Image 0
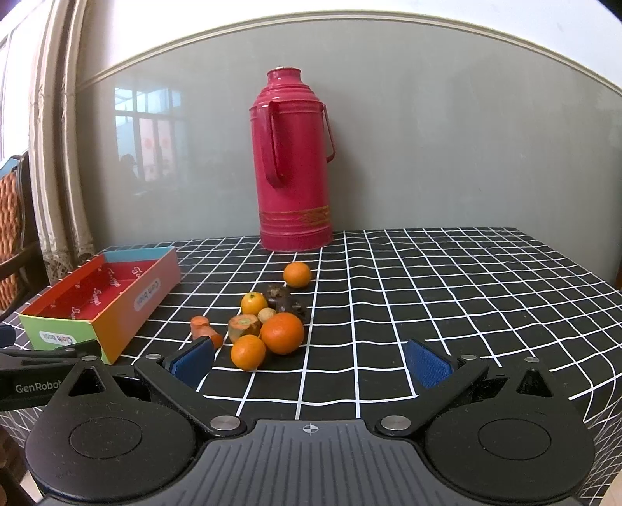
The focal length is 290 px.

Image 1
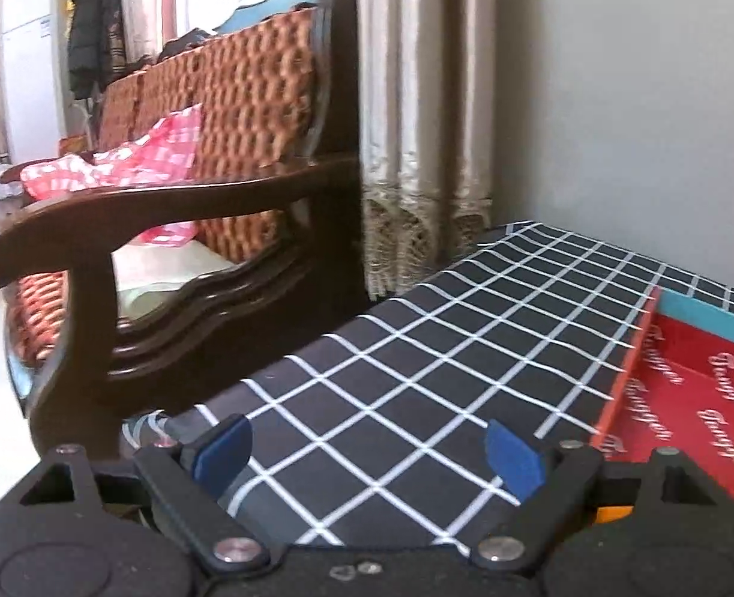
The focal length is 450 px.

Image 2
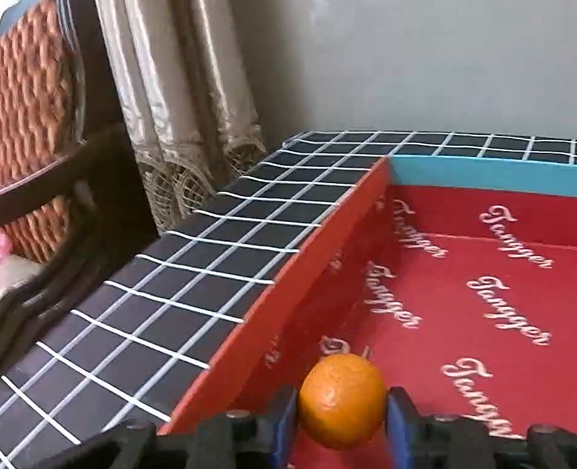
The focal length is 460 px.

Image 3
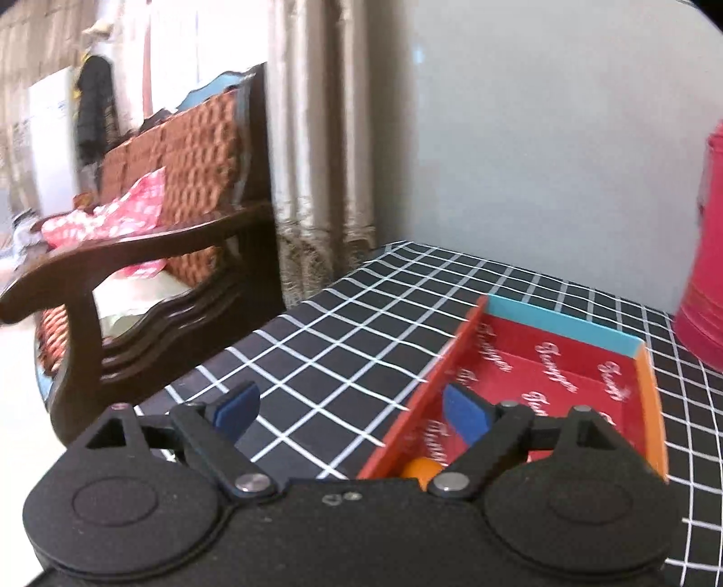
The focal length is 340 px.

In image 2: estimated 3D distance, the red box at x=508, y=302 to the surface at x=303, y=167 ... 11.5 in.
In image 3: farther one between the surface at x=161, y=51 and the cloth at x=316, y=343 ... The surface at x=161, y=51.
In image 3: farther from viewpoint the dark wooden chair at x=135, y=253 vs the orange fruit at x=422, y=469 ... The dark wooden chair.
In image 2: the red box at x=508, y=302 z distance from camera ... 8.6 in.
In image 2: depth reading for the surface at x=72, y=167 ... 22.9 in.
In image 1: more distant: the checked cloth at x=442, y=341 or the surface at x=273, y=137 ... The surface at x=273, y=137.
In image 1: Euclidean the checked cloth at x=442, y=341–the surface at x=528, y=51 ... 17.9 in.
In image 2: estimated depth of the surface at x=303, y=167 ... 18.7 in.
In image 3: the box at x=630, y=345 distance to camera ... 8.5 in.
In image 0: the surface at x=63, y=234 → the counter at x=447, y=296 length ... 35.2 in.
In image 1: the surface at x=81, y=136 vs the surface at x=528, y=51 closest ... The surface at x=528, y=51.
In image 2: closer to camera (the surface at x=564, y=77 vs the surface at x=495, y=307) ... The surface at x=495, y=307.
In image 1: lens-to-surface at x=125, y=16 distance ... 53.5 in.
